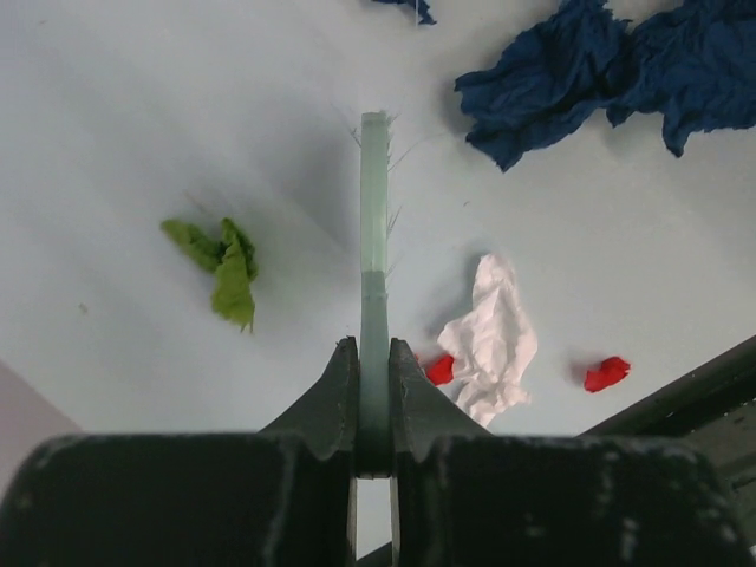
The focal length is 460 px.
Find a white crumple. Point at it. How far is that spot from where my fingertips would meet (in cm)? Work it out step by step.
Where the fingertips would meet: pixel (376, 342), depth ≈ 14.9 cm
White crumple: pixel (491, 343), depth ≈ 31.5 cm
Ahead = object depth − fingertip depth = 31.5 − 14.9 = 16.6 cm
Right of the fingertips ≈ 7.7 cm
Down from the fingertips ≈ 2.0 cm
Total distance = √(ahead² + right² + down²) = √(16.6² + 7.7² + 2.0²) = 18.4 cm
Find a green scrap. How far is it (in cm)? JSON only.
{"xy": [229, 259], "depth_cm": 29.7}
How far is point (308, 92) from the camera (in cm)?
28.7
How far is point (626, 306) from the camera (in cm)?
30.9
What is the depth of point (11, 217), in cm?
34.6
